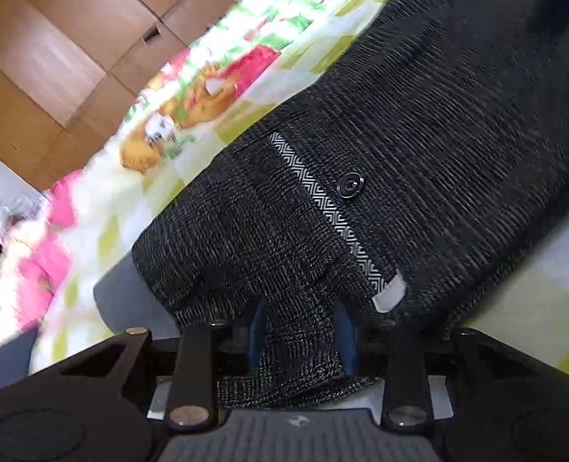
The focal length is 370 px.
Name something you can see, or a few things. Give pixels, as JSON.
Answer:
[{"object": "pants", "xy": [420, 152]}]

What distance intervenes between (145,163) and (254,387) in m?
0.582

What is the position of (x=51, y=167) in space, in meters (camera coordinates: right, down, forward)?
(-1.432, -0.371, 1.936)

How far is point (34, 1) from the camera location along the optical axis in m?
1.457

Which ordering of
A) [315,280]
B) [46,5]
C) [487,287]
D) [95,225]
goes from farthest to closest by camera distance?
1. [46,5]
2. [95,225]
3. [315,280]
4. [487,287]

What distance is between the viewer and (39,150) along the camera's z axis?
186.1 cm

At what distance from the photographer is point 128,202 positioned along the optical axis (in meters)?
0.438

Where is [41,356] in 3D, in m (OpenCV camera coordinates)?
(-0.331, 0.173, 0.407)

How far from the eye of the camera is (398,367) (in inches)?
3.05

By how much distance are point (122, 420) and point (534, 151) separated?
0.166 metres

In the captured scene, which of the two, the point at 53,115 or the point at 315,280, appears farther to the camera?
the point at 53,115

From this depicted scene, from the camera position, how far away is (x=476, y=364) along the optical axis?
73 millimetres

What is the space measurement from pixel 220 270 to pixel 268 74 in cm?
34.9

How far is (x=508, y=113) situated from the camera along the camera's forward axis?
146 mm

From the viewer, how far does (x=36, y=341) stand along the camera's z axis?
1.590ft

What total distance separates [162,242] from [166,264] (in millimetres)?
13

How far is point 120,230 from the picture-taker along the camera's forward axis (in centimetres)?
42.1

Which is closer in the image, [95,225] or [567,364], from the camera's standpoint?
[567,364]
